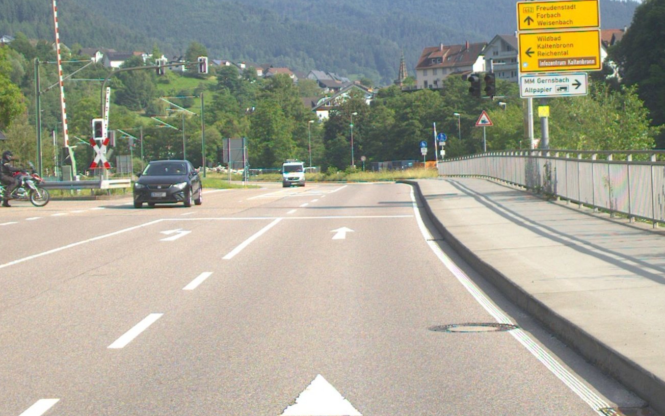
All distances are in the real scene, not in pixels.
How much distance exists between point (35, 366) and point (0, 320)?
384 centimetres

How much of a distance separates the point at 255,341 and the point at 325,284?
6496 mm

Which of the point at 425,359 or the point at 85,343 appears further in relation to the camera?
the point at 85,343

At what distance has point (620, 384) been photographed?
11.7 meters

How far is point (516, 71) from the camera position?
46.7 meters

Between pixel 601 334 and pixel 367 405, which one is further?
pixel 601 334

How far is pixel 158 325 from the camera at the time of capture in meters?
16.2

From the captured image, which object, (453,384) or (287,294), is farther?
(287,294)

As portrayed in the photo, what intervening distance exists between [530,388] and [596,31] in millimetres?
35944

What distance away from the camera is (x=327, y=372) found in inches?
491

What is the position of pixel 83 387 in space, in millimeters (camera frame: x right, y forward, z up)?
(-1672, 11804, -1200)

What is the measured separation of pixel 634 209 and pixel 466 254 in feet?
14.1

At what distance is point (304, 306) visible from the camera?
18.1 metres

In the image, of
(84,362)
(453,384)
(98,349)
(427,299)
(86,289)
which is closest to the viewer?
(453,384)

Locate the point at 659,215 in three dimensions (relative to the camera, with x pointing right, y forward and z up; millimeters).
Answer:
(5212, 27711, -119)

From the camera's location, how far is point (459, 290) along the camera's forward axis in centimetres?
1998

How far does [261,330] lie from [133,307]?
2853 millimetres

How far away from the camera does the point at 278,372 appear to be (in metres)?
12.4

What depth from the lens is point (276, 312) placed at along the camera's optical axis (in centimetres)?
1761

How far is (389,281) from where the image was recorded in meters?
21.7

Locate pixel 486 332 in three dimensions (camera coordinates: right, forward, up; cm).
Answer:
(137, 1550, -110)

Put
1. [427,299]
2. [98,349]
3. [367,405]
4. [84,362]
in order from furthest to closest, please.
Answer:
[427,299]
[98,349]
[84,362]
[367,405]

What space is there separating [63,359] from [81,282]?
27.1 ft
